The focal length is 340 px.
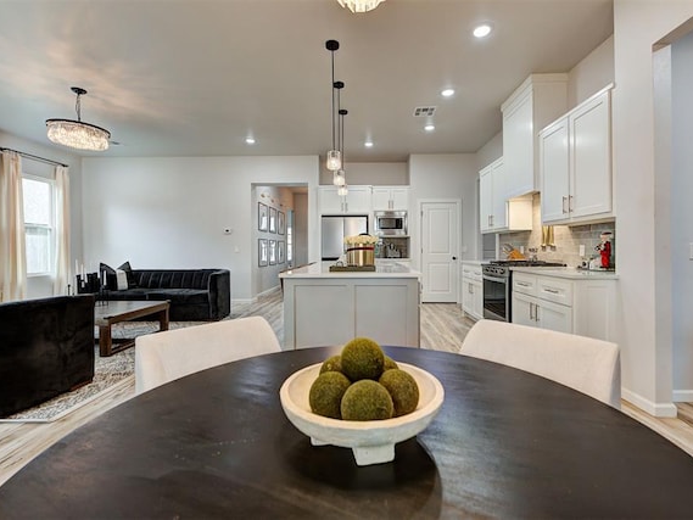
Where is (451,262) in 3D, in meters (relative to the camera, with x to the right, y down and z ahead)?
(2.06, 0.05, 6.69)

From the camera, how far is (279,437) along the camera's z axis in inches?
25.2

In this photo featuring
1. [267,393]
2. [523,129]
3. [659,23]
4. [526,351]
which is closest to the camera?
[267,393]

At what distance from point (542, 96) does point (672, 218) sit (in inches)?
80.2

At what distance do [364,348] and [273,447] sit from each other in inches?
9.2

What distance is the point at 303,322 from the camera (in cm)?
277

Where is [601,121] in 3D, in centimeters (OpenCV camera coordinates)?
(199, -108, 263)

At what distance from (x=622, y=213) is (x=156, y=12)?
12.8 ft

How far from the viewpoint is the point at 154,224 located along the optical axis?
709 centimetres

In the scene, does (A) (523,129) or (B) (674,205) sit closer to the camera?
(B) (674,205)

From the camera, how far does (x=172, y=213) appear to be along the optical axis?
7.07m

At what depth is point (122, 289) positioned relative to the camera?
5.51 meters

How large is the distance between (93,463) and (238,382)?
0.37m

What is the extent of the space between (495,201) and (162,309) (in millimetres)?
4679

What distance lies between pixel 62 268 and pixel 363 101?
20.0 feet

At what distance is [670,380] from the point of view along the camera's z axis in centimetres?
216

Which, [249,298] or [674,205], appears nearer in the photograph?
[674,205]

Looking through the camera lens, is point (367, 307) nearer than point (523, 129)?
Yes

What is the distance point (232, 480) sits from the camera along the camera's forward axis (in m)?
0.52

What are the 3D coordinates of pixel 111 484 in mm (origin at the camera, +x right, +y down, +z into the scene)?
(-340, 325, 512)

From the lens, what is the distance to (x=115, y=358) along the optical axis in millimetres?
3544

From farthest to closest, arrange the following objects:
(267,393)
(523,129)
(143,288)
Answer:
(143,288), (523,129), (267,393)

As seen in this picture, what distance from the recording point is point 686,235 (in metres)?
2.35
